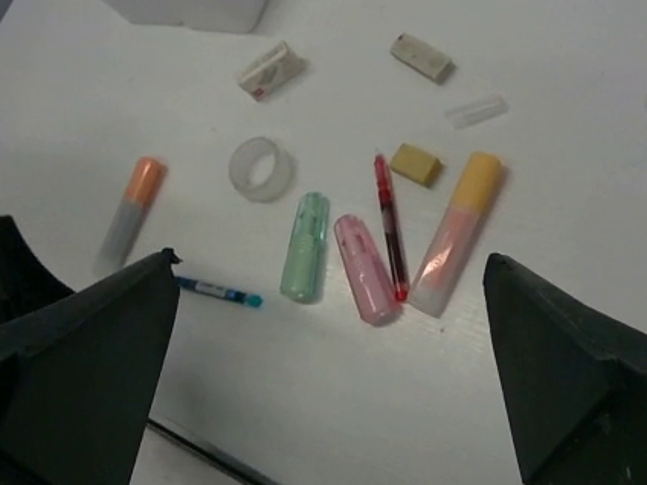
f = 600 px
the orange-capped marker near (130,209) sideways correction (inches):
7.7 to the left
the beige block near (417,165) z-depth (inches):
17.3
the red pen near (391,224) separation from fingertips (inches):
11.4
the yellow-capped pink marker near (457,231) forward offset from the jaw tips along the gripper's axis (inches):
6.3
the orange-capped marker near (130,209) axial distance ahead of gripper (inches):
10.0
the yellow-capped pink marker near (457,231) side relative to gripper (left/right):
right
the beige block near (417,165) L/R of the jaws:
right
